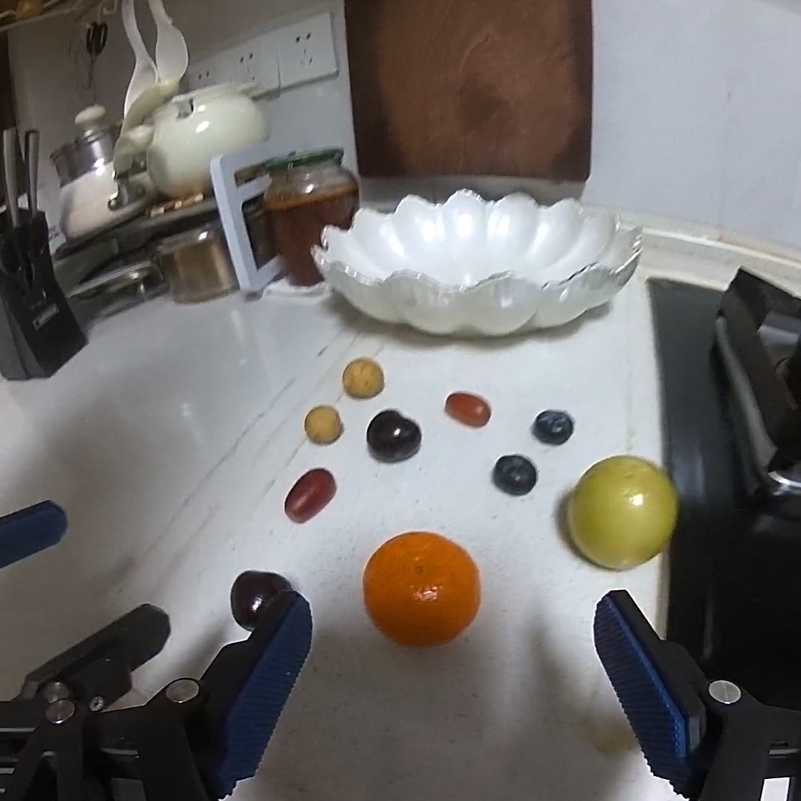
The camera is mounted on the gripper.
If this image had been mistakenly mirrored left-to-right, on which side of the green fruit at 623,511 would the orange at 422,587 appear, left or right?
right
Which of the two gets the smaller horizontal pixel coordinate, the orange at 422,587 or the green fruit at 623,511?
the orange
